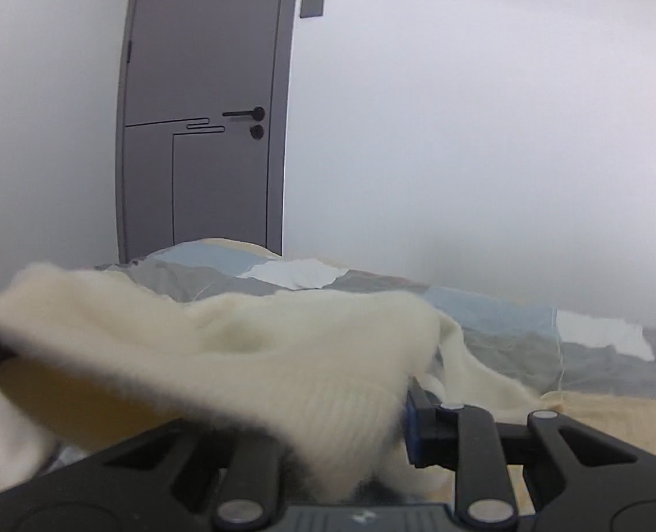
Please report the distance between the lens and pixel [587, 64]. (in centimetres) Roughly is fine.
It's 98 centimetres away.
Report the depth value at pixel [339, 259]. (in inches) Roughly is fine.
Approximately 57 inches.
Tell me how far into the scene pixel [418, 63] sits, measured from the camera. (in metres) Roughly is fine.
Maybe 1.20 metres.
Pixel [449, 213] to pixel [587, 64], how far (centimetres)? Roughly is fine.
Approximately 63 centimetres.
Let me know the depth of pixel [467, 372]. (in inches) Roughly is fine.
The depth is 19 inches.
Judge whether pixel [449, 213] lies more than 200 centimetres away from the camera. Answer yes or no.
No.
